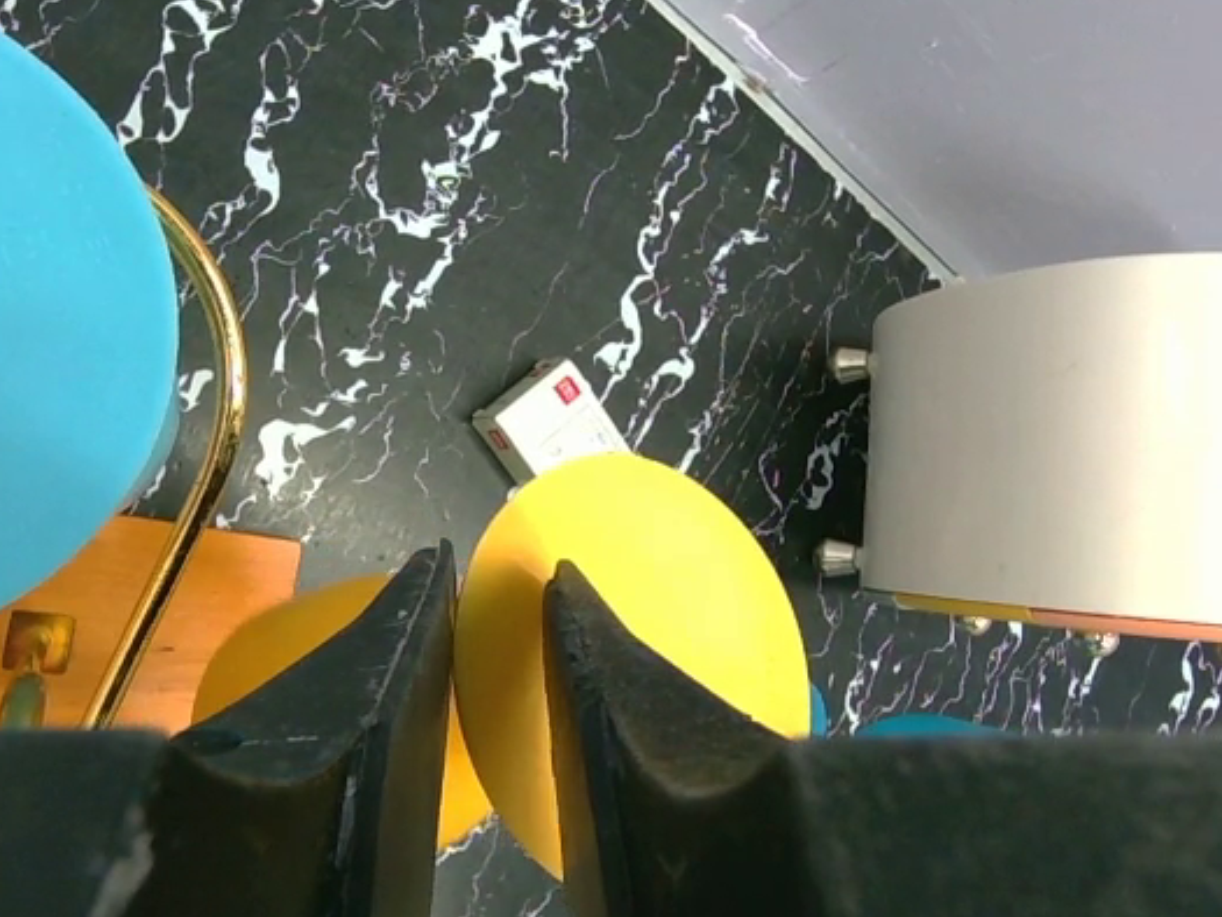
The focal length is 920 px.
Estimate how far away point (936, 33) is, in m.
0.514
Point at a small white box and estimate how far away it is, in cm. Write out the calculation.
Location: (548, 422)
Edges: (500, 461), (595, 398)
Size in the image = √((595 - 500)² + (461 - 398)²) = 114 px
Physical size ≈ 6.1 cm
Distance from the camera = focal length × physical size / size in the image = 920 × 6.1 / 114 = 49.2 cm
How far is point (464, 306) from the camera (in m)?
0.497
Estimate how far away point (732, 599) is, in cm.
16.1
